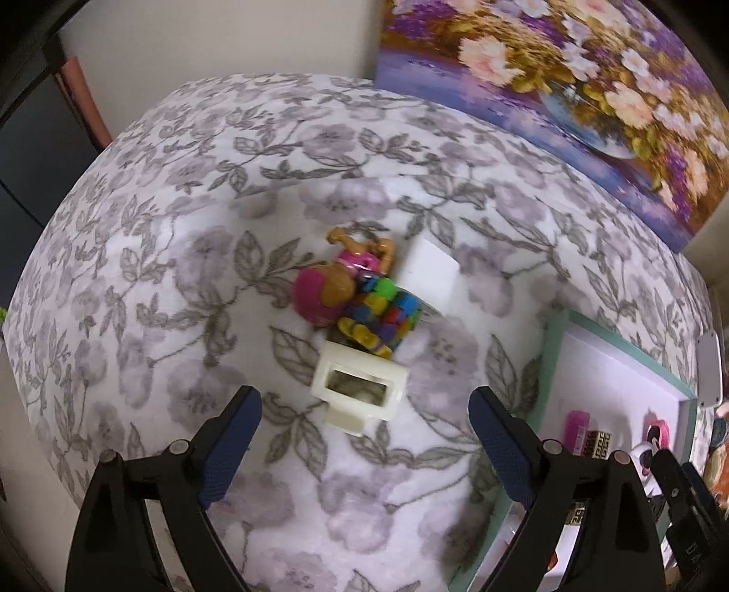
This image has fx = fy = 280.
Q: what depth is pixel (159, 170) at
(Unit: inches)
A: 10.1 in
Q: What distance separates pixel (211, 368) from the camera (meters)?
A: 0.177 m
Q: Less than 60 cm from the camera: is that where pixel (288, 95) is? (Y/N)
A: Y
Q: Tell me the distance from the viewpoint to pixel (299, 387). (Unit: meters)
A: 0.176 m
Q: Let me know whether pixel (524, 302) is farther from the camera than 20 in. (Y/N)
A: N
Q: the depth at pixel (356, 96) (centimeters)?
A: 30.5 cm
